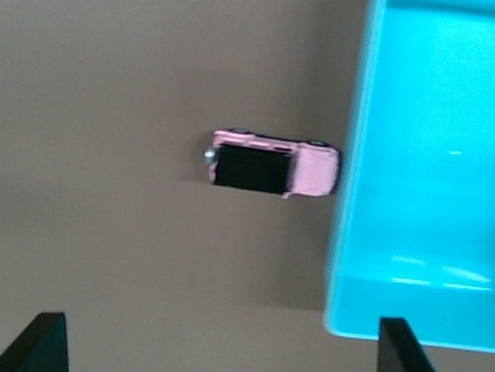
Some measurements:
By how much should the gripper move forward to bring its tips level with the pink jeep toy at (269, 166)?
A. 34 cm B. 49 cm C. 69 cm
A

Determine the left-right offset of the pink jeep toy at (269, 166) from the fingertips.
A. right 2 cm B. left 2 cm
A

